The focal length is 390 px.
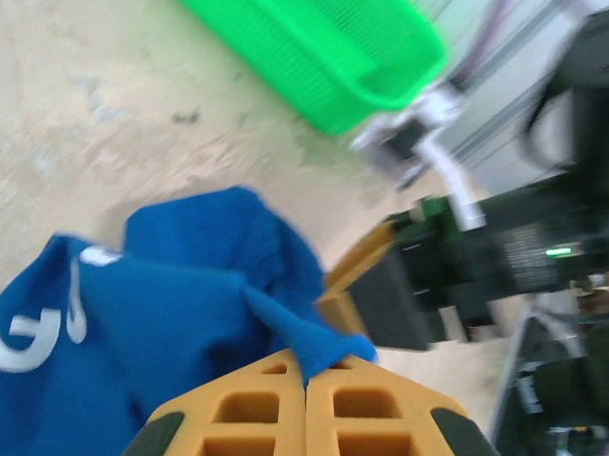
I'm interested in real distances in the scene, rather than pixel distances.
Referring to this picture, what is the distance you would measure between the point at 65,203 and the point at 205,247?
0.117 metres

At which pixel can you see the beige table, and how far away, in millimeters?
(75, 114), 339 millimeters

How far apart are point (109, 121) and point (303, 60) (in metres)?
0.198

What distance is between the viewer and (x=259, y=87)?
18.34 inches

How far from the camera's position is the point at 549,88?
0.167m

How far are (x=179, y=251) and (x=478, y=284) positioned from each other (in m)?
0.194

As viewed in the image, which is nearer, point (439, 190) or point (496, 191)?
point (439, 190)

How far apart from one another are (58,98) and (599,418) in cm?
56.9

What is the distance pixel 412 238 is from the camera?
208 millimetres

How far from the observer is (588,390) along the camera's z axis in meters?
0.367

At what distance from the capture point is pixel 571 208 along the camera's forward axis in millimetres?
189

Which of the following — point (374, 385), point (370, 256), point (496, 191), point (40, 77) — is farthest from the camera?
point (496, 191)

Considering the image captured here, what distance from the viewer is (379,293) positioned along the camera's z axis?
0.209 meters

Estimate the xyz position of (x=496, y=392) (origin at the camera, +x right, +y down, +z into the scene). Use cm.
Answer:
(20.5, 17.6, 42.0)

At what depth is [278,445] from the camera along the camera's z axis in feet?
0.183

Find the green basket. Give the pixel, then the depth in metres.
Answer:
(286,53), 0.410 metres

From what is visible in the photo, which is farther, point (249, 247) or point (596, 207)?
point (249, 247)

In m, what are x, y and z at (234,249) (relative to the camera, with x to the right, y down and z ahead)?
(-0.053, 0.016, 0.297)

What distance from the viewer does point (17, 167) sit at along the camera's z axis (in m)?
0.295

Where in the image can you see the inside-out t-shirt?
[186,304]
